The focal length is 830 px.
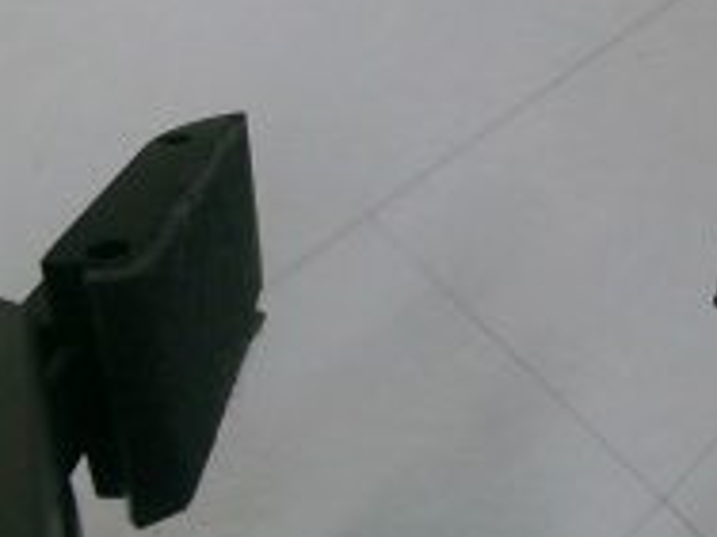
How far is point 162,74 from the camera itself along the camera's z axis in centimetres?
22.5

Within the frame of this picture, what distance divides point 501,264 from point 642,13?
9.9cm

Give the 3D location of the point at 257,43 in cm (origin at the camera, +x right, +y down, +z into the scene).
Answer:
(-2.7, -6.2, 23.1)

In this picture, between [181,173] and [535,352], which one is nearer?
[181,173]

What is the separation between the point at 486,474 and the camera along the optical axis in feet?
0.554

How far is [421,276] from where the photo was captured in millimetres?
193

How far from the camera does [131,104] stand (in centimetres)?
22.0

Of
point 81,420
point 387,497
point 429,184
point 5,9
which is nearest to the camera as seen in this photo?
point 81,420

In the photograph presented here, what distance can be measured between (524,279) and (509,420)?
0.035 meters

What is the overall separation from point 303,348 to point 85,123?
0.280 feet

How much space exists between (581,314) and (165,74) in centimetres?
12.6

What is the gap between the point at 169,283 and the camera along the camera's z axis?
0.087m

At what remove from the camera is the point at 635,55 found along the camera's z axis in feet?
0.745

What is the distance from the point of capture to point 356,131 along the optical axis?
0.704 feet

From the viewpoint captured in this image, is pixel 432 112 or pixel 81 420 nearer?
pixel 81 420

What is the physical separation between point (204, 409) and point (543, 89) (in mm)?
155

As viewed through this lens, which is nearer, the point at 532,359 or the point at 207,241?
the point at 207,241

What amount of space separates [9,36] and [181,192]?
16.6 centimetres

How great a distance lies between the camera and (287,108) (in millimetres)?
219

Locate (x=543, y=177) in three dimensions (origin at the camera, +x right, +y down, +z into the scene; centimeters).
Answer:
(4.7, -2.3, 20.6)

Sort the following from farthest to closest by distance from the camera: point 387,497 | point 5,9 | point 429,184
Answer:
point 5,9 → point 429,184 → point 387,497

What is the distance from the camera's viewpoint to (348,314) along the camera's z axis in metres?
0.188

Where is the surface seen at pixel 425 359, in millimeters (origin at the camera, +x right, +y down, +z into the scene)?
(15, 20, 182)
